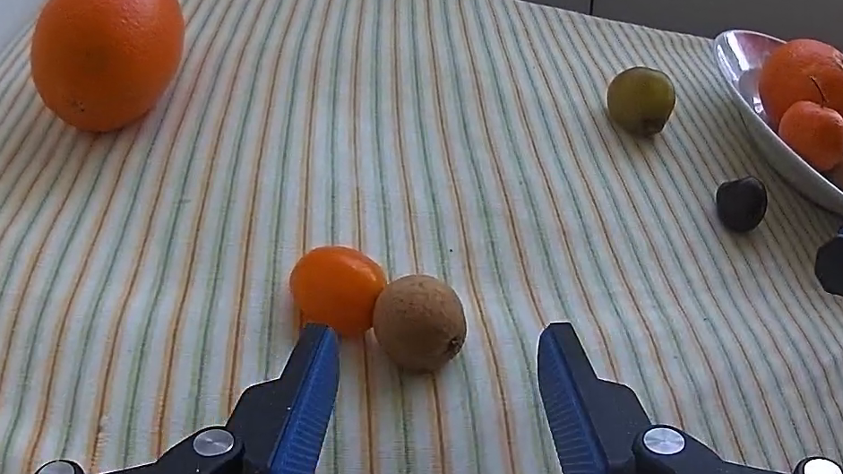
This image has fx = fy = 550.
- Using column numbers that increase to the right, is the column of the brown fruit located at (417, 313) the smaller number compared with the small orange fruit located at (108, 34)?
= no
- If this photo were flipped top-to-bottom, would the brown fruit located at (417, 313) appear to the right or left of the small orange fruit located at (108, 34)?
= right
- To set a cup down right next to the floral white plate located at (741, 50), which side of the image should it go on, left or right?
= right
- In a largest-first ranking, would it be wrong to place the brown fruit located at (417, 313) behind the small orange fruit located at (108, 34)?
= no
